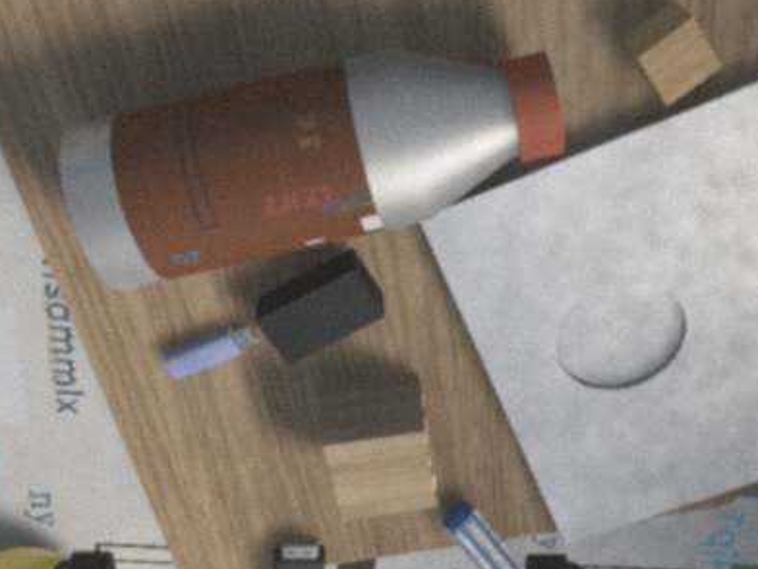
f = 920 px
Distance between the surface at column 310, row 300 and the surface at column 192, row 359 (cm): 5.4
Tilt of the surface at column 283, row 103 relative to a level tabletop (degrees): 62
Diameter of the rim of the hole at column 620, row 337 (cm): 5.0
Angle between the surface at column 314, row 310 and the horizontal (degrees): 0
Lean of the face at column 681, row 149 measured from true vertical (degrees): 90
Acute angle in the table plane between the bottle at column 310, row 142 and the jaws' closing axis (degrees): 14
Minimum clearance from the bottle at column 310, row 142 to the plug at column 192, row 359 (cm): 4.1
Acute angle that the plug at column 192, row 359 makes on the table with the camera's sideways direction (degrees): 24
